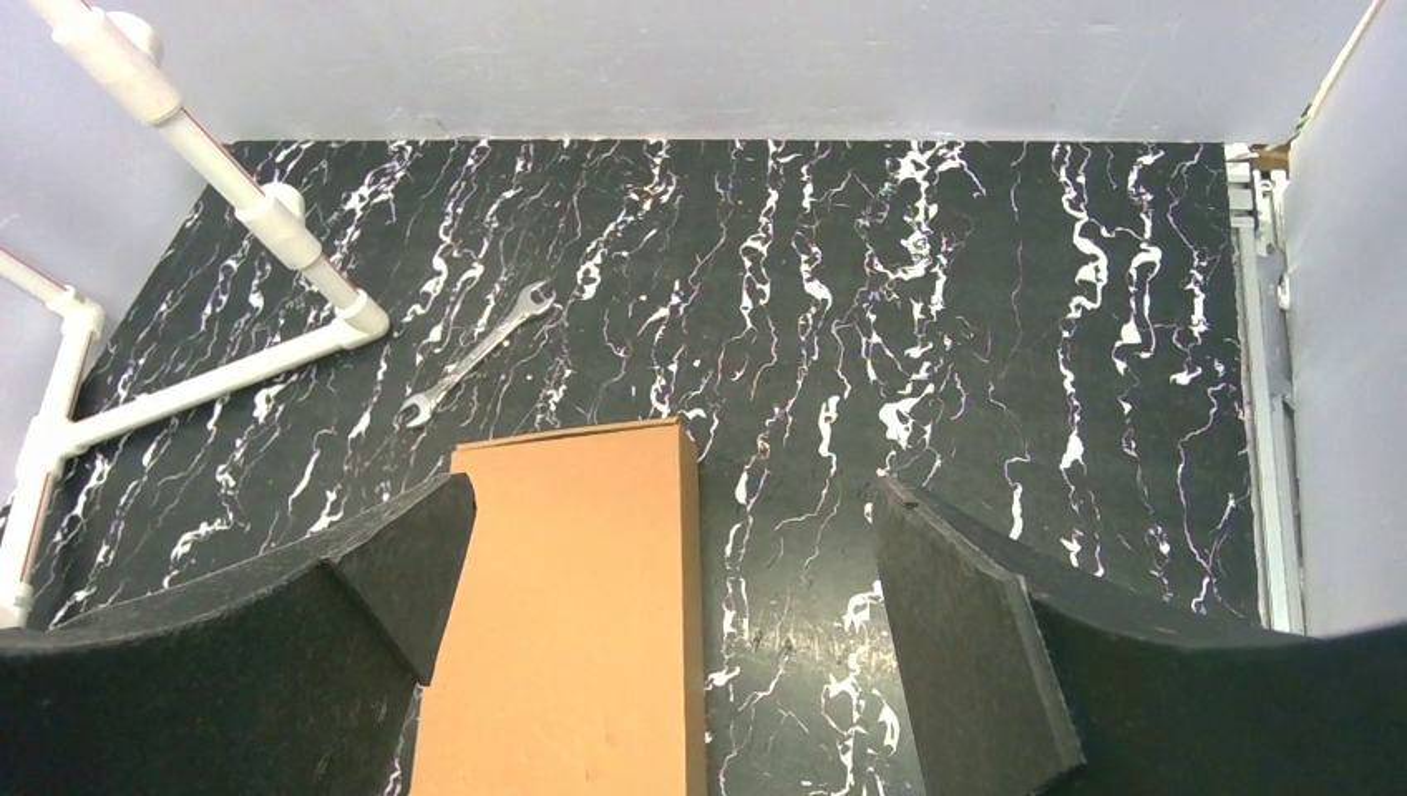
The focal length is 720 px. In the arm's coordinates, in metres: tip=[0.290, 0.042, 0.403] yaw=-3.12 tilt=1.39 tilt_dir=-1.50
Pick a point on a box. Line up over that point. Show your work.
Box: at (564, 695)
Going straight down, the gripper lands at: (824, 707)
Gap right in the image: about -0.161 m
Gap up in the image: about 0.006 m
Image right, in the arm's axes = (cos(yaw), sin(yaw)) = (cos(-3.12), sin(-3.12)) = (-1.000, -0.022)
Image up, in the arm's axes = (-sin(yaw), cos(yaw)) = (0.022, -1.000)
Move = gap right * image right + gap up * image up = -0.161 * (-1.000, -0.022) + 0.006 * (0.022, -1.000) = (0.161, -0.002) m
New position = tip + move = (0.290, 0.042) + (0.161, -0.002) = (0.451, 0.040) m
Length of the move = sqrt(0.161^2 + (-0.002)^2) = 0.161 m
Lined up to begin with (within 0.02 m)? 0.161 >= 0.02, so no
